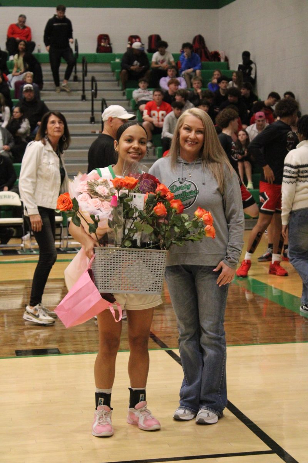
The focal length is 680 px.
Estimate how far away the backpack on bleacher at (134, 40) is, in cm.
1546.1
